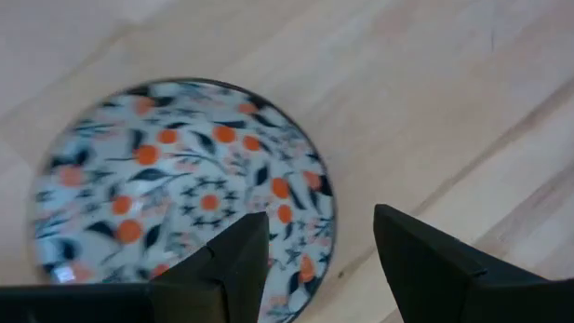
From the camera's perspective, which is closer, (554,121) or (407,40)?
(407,40)

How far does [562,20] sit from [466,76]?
79 millimetres

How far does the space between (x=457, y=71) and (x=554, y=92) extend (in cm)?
7.7

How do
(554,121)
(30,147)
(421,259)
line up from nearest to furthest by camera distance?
(421,259)
(30,147)
(554,121)

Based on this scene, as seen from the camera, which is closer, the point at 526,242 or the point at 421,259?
the point at 421,259

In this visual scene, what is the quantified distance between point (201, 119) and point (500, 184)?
202mm

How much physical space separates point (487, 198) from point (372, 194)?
0.278 ft

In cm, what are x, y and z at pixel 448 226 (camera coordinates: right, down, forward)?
(11.1, 4.5, 20.3)

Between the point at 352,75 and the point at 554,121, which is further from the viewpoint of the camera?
the point at 554,121

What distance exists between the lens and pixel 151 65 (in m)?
0.167

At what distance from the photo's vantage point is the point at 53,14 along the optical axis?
15.8 cm

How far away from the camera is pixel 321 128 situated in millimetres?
184

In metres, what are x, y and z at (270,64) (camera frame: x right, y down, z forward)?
(-0.010, -0.056, 0.176)

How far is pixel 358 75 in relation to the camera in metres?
0.184

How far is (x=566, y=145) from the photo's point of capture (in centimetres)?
21.0

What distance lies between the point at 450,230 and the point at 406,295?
14.6cm

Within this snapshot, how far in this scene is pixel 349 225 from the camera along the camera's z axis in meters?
0.193

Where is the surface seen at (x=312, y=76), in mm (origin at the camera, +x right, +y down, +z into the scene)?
(15, -51, 180)

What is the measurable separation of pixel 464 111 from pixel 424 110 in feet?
0.095

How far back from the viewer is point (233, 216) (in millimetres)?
152

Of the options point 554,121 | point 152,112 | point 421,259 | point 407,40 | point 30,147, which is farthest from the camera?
point 554,121

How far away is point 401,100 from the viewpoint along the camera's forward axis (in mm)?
190

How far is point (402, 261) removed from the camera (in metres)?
0.083
